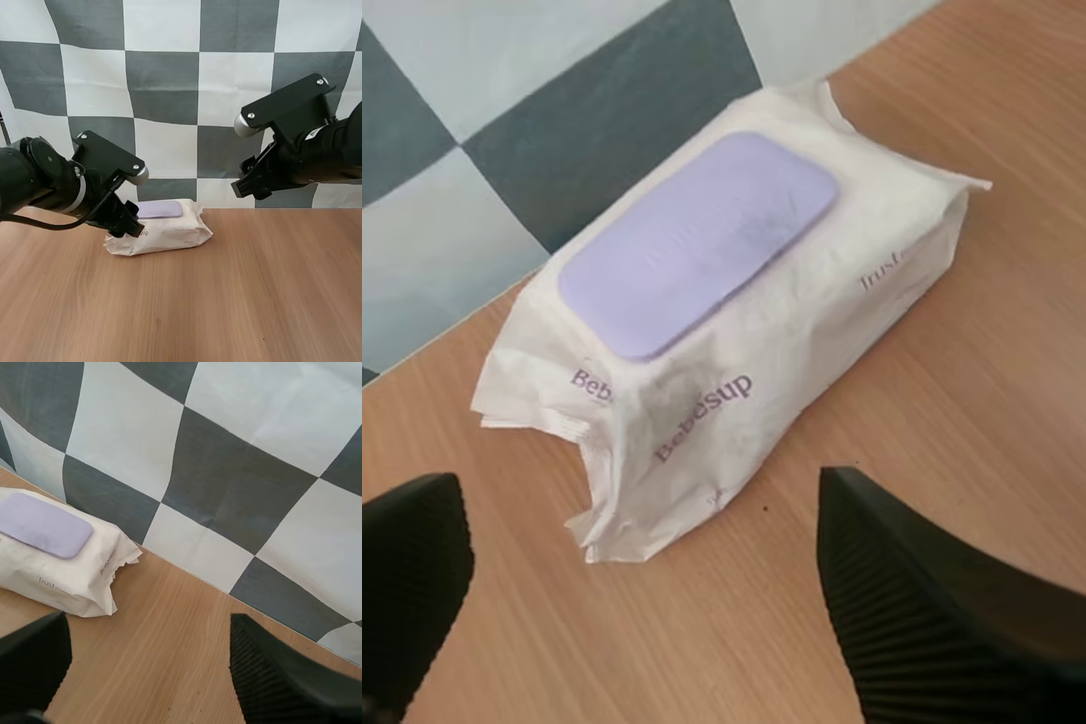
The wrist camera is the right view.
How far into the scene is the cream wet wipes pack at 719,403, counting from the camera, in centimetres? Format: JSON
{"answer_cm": 24.4}

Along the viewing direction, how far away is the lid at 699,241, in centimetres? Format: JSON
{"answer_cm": 24.0}

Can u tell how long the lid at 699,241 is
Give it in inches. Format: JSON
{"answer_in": 4.3}

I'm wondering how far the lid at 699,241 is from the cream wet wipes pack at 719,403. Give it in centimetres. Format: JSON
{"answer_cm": 6.2}

